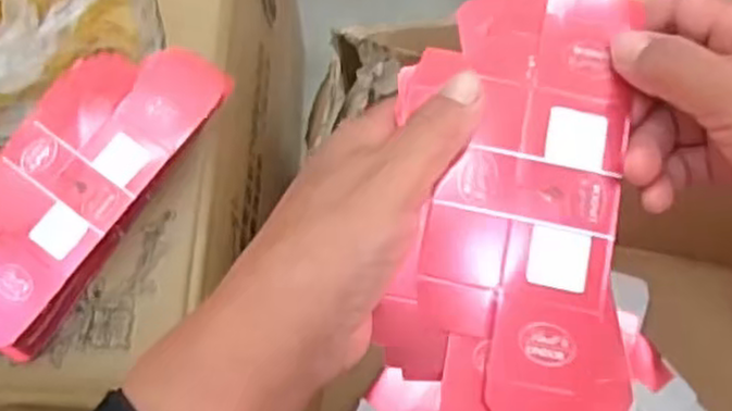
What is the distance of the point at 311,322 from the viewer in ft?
0.895

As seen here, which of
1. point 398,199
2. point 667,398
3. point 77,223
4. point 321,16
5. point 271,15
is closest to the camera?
point 398,199

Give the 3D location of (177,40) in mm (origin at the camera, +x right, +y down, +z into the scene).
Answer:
(-120, -105, 511)

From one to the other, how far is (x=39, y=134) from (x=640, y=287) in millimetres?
543

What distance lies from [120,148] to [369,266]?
0.756ft

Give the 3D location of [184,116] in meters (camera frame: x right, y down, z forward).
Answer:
(-0.108, -0.053, 0.475)

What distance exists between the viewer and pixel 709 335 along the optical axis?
758mm

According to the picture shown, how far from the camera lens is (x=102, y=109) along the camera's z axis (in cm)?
47.1

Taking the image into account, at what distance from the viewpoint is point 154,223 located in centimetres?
47.1

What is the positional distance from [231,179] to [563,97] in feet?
0.808

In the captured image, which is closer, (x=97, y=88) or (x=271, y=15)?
(x=97, y=88)

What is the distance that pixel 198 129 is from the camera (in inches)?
18.86

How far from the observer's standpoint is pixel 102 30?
0.474 metres

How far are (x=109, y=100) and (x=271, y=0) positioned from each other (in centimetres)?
20.5

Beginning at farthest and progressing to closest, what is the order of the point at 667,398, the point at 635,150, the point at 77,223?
the point at 667,398
the point at 77,223
the point at 635,150

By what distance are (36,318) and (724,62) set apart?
0.361m

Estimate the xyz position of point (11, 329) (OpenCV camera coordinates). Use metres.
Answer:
(-0.189, 0.066, 0.431)

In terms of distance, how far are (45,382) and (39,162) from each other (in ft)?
0.407

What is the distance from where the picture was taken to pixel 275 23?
2.115ft

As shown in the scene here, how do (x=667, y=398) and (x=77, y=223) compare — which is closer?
(x=77, y=223)

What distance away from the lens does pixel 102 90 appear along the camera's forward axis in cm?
47.9

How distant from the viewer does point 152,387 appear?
25.7 cm

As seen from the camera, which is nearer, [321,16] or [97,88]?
[97,88]
